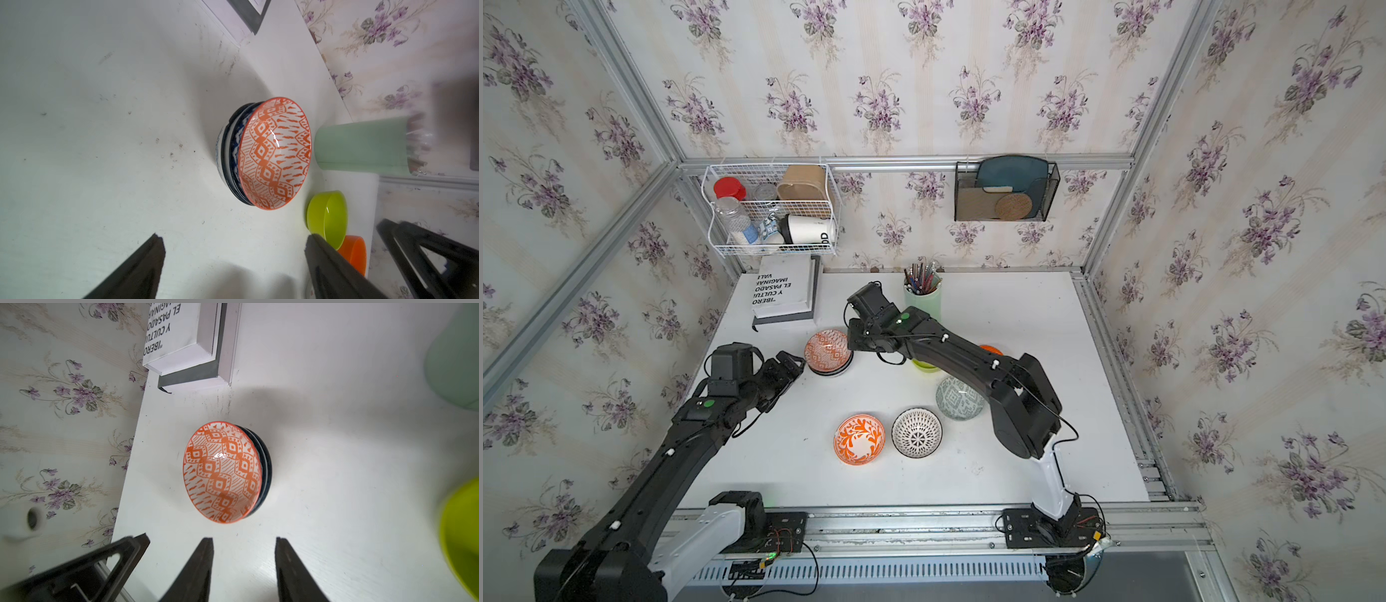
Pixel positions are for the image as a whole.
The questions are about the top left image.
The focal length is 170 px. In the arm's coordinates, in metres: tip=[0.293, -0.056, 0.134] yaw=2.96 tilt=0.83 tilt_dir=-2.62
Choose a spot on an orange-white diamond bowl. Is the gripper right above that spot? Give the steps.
Orange-white diamond bowl: at (274, 153)
Going straight down, the gripper lands at: (166, 197)
Gap right in the picture ≈ 0.131 m
Gap up in the picture ≈ 0.046 m
Picture right, in the arm's axes = (cos(yaw), sin(yaw)) = (cos(2.96), sin(2.96)) = (-0.984, 0.181)
Picture up, in the arm's axes = (-sin(yaw), cos(yaw)) = (-0.181, -0.984)
Move = gap right * picture right + gap up * picture up = 0.131 * (-0.984, 0.181) + 0.046 * (-0.181, -0.984) = (-0.137, -0.022) m
Goal = tip + move = (0.293, -0.056) + (-0.137, -0.022) = (0.156, -0.078) m
Length of the move = sqrt((-0.137)^2 + (-0.022)^2) = 0.139 m
Lined up (within 0.02 m)? 0.139 >= 0.02, so no
